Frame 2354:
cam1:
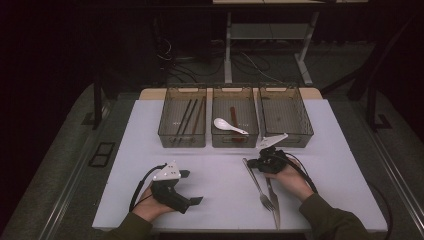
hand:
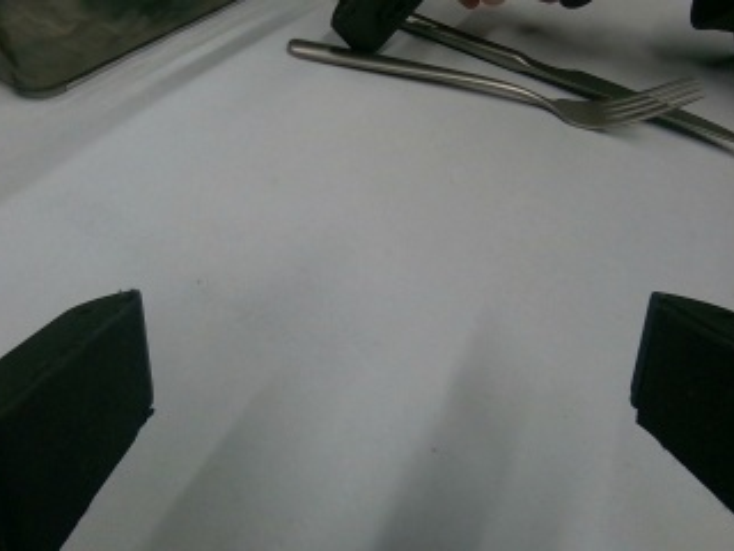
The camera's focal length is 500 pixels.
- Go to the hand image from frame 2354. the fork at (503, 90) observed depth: 10 inches.
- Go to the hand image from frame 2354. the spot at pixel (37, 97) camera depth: 7 inches.
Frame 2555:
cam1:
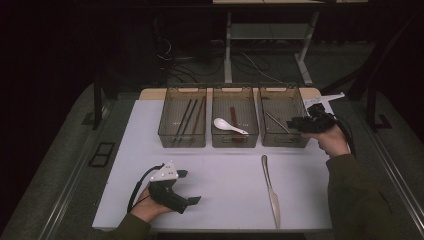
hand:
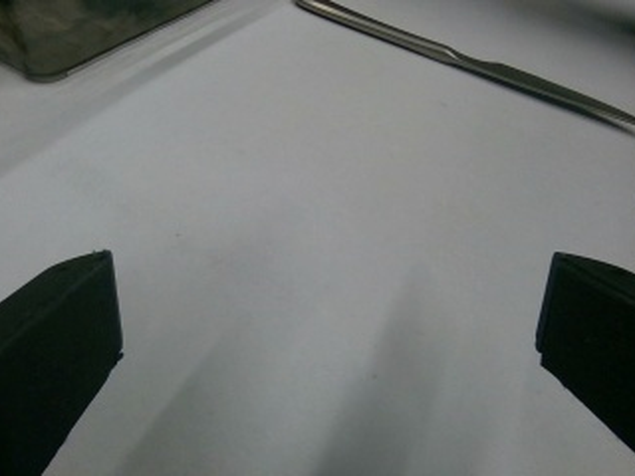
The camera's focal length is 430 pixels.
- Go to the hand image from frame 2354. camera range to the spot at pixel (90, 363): 3 inches.
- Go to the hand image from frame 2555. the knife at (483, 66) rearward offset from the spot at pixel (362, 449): 6 inches.
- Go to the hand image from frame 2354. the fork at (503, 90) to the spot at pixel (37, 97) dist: 8 inches.
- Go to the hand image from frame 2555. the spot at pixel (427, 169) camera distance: 8 inches.
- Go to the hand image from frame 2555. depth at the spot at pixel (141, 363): 5 inches.
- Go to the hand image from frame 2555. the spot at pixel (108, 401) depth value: 4 inches.
